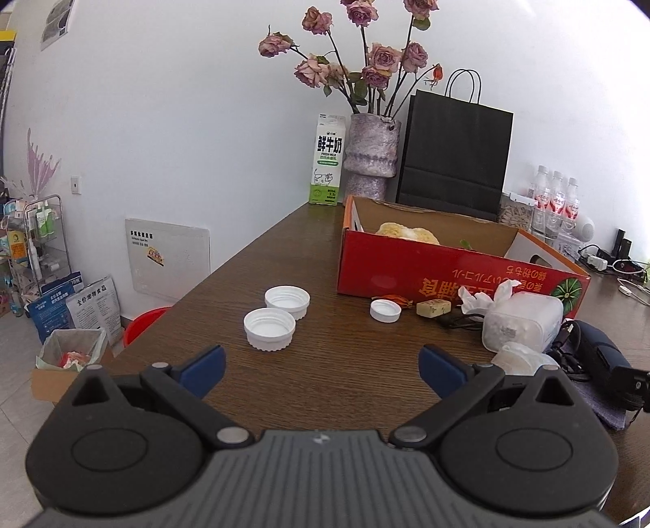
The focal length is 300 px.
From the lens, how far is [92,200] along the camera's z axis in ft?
3.40

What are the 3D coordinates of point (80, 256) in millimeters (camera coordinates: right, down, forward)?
(-1229, -78, 1175)

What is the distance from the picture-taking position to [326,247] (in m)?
0.47

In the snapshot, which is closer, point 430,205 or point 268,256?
point 268,256

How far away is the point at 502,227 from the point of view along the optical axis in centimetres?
48.0

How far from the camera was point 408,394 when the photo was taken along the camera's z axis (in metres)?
0.20

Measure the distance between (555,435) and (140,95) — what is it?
125.6cm

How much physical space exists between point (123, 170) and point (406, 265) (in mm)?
1145

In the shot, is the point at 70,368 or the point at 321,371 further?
the point at 70,368

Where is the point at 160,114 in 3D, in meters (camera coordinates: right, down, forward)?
(-0.560, -0.543, 0.839)

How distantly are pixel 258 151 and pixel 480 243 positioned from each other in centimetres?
65.8

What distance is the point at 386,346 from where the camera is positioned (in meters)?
0.25

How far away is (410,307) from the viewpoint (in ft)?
1.01

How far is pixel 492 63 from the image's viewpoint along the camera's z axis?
0.59 metres

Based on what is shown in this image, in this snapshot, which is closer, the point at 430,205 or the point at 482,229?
the point at 482,229

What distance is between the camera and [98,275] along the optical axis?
1.19 m

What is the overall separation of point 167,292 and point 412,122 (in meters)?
1.05
